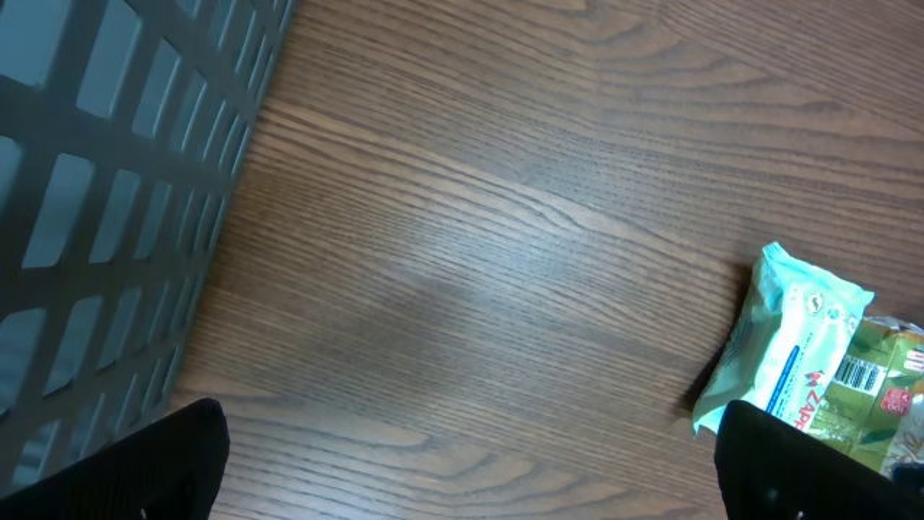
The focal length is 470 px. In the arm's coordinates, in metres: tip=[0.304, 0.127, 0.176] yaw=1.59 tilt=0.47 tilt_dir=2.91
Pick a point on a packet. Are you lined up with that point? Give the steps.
Packet: at (800, 317)
Spot straight below the gripper: (424, 316)
Gap right in the image ≈ 0.218 m
Gap up in the image ≈ 0.002 m
Image right, in the arm's axes = (cos(yaw), sin(yaw)) = (cos(1.59), sin(1.59)) = (-0.019, 1.000)
Image up, in the arm's axes = (-sin(yaw), cos(yaw)) = (-1.000, -0.019)
Move = gap right × image right + gap up × image up = 0.218 × (-0.019, 1.000) + 0.002 × (-1.000, -0.019) = (-0.006, 0.218) m
Target = tip + move = (0.304, 0.127) + (-0.006, 0.218) = (0.298, 0.345) m
Length of the move = √((-0.006)² + 0.218²) = 0.218 m
Lined up (within 0.02 m)? 0.218 ≥ 0.02, so no
